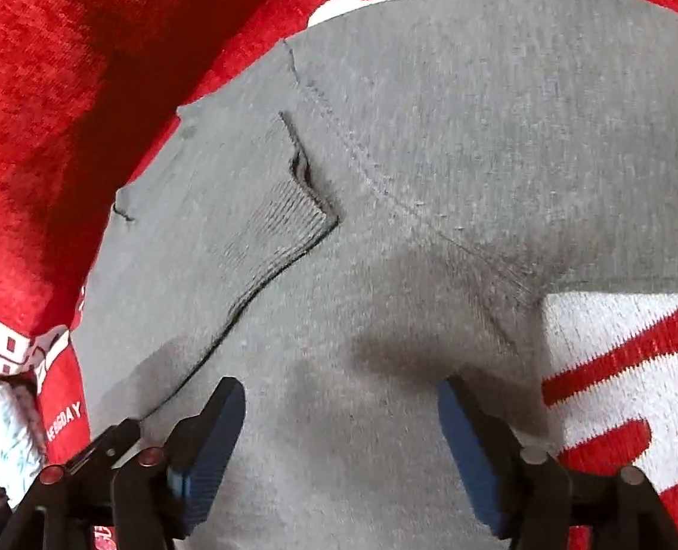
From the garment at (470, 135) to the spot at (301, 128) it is 86 mm.
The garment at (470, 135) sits 128 mm from the camera.
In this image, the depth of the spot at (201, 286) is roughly 203 mm.
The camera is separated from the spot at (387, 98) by 148 mm.
